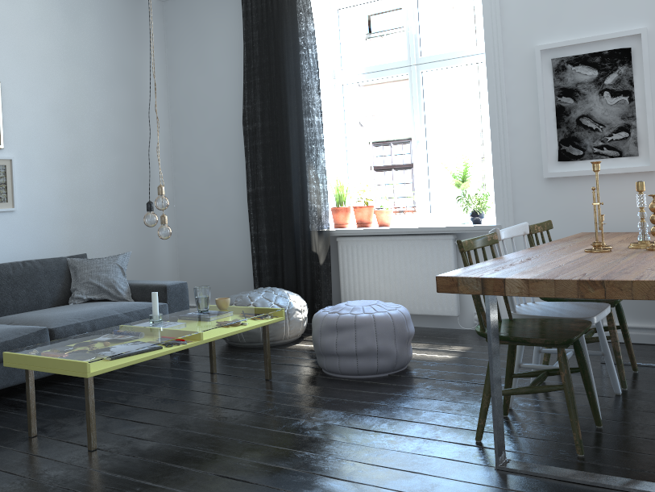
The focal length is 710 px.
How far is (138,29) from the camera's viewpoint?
6.28 meters

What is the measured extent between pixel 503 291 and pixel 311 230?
3292 millimetres

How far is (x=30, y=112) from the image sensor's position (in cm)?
537

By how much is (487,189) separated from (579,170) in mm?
947

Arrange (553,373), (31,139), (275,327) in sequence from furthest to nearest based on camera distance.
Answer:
(31,139) > (275,327) > (553,373)

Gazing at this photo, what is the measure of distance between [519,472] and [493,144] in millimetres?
2778

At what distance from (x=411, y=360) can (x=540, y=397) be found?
1.05 meters

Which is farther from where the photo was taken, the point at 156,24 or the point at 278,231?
the point at 156,24

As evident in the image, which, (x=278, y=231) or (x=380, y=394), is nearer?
(x=380, y=394)

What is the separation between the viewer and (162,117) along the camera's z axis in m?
6.53

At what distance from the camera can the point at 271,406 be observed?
3.64 metres

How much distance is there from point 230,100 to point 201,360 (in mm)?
2498

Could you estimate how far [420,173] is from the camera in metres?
5.78

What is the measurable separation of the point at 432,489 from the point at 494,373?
46cm

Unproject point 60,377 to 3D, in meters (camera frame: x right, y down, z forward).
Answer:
(-1.69, 0.82, 4.54)

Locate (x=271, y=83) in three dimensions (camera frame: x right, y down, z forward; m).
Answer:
(-0.47, -1.34, 5.77)

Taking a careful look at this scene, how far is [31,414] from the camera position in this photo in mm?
3343

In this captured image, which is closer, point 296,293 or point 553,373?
point 553,373

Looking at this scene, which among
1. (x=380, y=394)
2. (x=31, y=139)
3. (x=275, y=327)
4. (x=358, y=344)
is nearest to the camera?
(x=380, y=394)

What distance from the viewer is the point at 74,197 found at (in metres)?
5.72

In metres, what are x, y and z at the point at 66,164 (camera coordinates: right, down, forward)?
(-2.11, -0.65, 5.65)

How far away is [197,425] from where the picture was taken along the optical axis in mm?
3401

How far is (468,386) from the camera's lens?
12.5 ft
